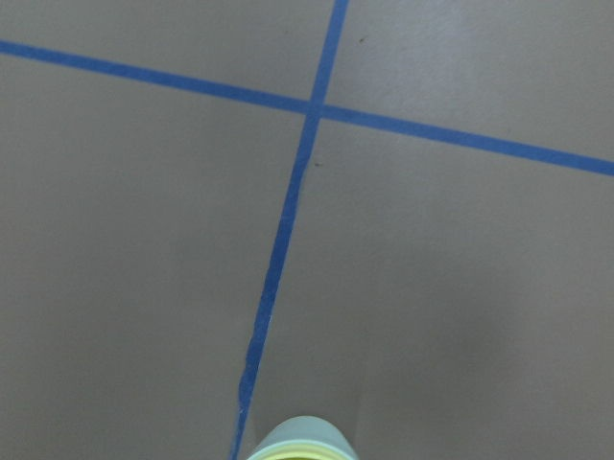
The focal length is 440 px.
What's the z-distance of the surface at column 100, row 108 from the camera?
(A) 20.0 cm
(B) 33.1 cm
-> (B) 33.1 cm
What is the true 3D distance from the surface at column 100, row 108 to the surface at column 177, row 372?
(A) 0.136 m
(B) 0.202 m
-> (B) 0.202 m
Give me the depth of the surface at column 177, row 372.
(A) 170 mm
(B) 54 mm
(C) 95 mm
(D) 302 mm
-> (D) 302 mm
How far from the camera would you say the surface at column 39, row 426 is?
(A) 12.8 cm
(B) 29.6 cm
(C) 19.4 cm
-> (B) 29.6 cm
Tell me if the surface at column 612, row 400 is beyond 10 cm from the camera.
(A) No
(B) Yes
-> (B) Yes
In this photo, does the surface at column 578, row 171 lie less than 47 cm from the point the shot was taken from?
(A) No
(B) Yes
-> (B) Yes
